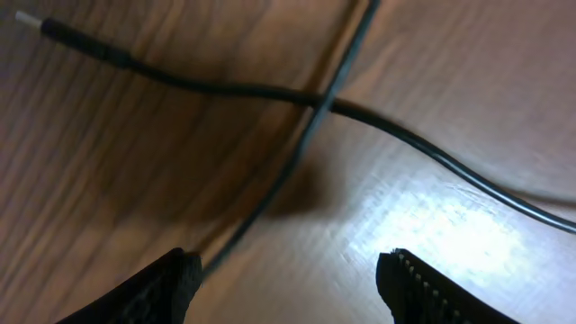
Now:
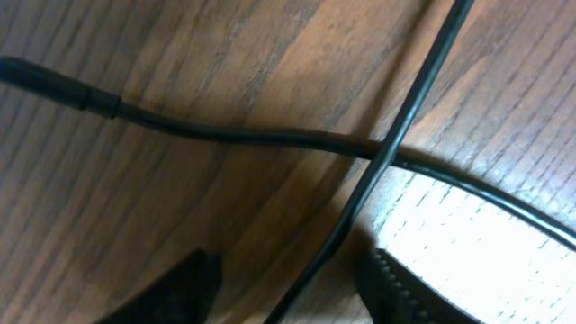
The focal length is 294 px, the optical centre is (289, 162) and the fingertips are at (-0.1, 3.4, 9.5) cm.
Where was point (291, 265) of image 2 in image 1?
[258, 190]
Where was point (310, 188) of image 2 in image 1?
[272, 130]
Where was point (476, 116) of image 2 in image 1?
[396, 79]
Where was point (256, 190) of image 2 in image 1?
[232, 133]
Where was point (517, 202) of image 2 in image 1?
[426, 144]
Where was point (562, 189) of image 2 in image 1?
[458, 136]
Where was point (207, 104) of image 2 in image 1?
[196, 65]
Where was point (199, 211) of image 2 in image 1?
[187, 148]
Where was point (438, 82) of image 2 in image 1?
[368, 52]
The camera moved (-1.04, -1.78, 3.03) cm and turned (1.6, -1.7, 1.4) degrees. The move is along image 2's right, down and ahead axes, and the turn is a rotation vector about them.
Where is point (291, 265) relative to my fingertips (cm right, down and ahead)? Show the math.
Match in image 1: (258, 190)
Lens distortion: small
Without the rotation = (258, 190) rotated by (-1.6, 1.7, -1.4) degrees = (268, 199)
Parallax in y = 199 - 265 = -66 px
Pixels from centre = 199 - 162 = 37 px
Depth = (focal length · move down - pixels from centre · move ahead) / parallax = (294 · (-1.78) - 37 · 3.03) / (-66) = (-523.32 - 112.11) / (-66) = -635.43 / (-66) = 9.6 cm
Right of the camera = (x - centre x) · depth / focal length = (291 - 289) · 9.6 / 294 = 0.1 cm
Down from the camera = (y - centre y) · depth / focal length = (265 - 162) · 9.6 / 294 = 3.4 cm
From the fingertips = (right, down, depth) - fingertips = (0.1, 3.4, 9.6) - (-0.1, 3.4, 9.5) = (0.2, 0.0, 0.1) cm
Between the fingers? yes
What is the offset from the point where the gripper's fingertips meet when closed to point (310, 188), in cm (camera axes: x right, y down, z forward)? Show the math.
Match in image 1: (272, 130)
Lens distortion: small
Without the rotation = (272, 130) rotated by (-1.6, 1.7, -1.4) degrees = (280, 139)
Parallax in y = 139 - 188 = -49 px
Pixels from centre = 139 - 162 = -23 px
Depth = (focal length · move down - pixels from centre · move ahead) / parallax = (294 · (-1.78) - (-23) · 3.03) / (-49) = (-523.32 - (-69.69)) / (-49) = -453.63 / (-49) = 9.3 cm
Right of the camera = (x - centre x) · depth / focal length = (310 - 289) · 9.3 / 294 = 0.7 cm
Down from the camera = (y - centre y) · depth / focal length = (188 - 162) · 9.3 / 294 = 0.8 cm
From the fingertips = (right, down, depth) - fingertips = (0.7, 0.8, 9.3) - (-0.1, 3.4, 9.5) = (0.8, -2.6, -0.2) cm
Between the fingers? no
